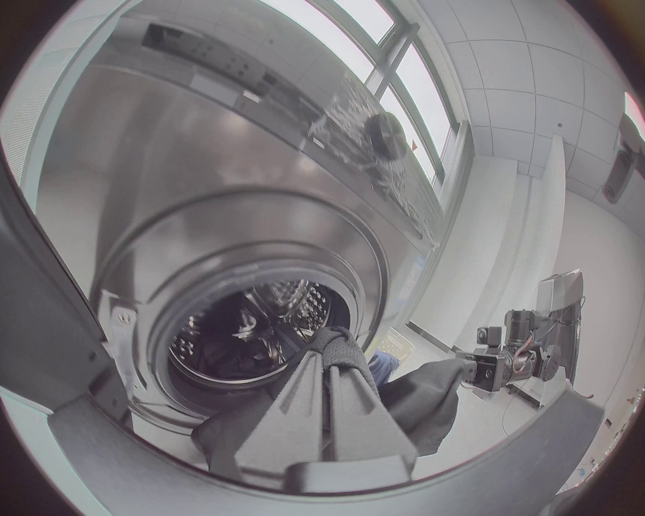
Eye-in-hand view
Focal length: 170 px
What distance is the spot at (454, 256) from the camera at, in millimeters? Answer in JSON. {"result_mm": 1902}
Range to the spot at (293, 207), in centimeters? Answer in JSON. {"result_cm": 15.4}
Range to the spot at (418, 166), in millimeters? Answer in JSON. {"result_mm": 234}
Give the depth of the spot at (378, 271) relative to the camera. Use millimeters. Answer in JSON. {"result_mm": 270}
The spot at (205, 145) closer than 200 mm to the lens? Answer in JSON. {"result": true}
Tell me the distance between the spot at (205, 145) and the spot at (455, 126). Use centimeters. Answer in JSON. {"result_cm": 285.6}
